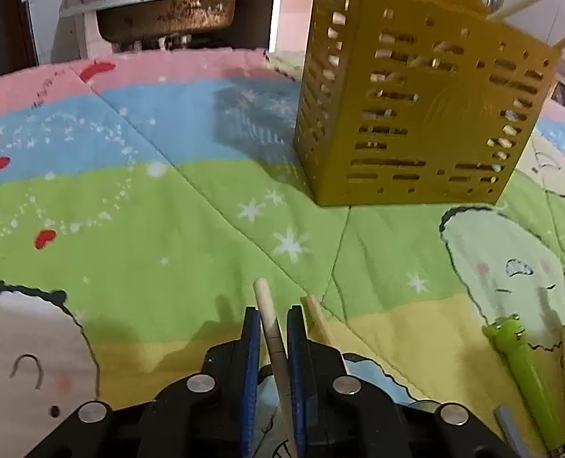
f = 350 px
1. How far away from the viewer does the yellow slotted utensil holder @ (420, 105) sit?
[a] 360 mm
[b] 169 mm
[b] 169 mm
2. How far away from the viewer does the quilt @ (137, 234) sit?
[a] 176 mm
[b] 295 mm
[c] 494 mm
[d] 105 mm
[a] 176 mm
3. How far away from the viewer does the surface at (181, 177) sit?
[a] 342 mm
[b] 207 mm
[b] 207 mm
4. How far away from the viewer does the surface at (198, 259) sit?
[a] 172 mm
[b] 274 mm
[a] 172 mm
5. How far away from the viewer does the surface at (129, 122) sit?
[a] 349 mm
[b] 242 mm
[b] 242 mm
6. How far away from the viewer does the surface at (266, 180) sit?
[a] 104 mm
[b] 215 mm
[b] 215 mm
